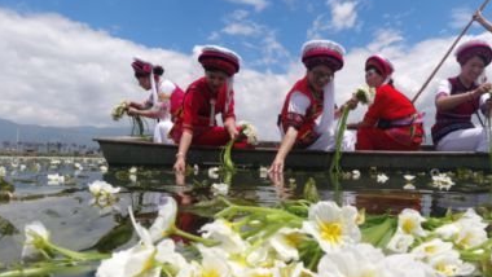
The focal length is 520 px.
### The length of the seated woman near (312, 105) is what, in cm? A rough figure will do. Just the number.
129

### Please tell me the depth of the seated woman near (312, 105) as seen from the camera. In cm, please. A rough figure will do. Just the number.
483

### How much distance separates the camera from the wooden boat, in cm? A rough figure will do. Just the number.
460

